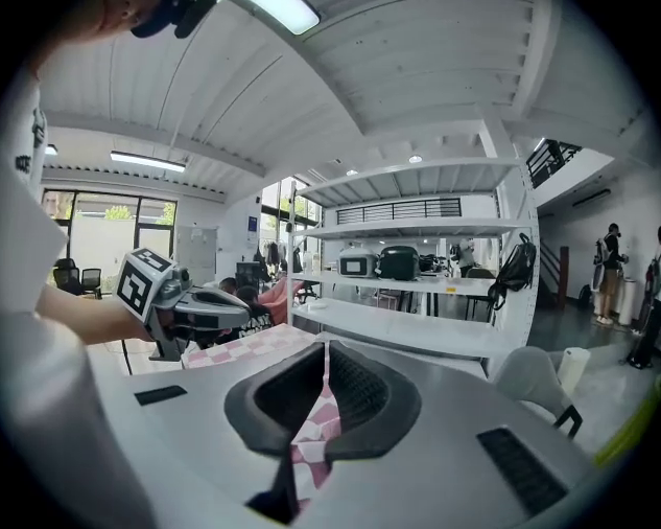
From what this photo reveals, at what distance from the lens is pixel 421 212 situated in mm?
5588

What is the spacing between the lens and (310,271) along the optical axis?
153.3cm

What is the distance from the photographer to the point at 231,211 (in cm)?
377.0

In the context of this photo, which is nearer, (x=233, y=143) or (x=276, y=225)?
(x=233, y=143)

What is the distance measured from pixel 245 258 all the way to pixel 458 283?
4.666 meters

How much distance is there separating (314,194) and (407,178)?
2.976ft

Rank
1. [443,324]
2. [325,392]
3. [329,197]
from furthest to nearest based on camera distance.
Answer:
[329,197] → [443,324] → [325,392]

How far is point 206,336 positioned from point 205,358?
1.789ft

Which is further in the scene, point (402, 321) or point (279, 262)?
point (279, 262)

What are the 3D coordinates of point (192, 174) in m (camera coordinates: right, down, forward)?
(-2.767, -1.808, 2.291)

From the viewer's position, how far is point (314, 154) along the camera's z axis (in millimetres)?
2058

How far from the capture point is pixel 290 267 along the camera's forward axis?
1552mm

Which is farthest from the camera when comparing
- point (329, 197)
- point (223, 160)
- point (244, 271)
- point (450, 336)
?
point (244, 271)

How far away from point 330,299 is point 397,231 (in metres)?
1.167

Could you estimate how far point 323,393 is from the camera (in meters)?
0.424

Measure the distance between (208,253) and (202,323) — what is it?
394.2 cm

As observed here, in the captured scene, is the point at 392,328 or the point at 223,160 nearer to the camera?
the point at 392,328

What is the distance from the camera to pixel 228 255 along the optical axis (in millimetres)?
3642

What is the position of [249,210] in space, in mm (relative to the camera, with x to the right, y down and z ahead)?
(-2401, -1584, 4217)

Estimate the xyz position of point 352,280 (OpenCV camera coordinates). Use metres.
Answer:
(0.170, 0.126, 1.216)

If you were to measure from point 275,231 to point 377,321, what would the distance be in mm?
4762

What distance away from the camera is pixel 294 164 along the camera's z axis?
90.41 inches

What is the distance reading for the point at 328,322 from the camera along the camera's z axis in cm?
134.9
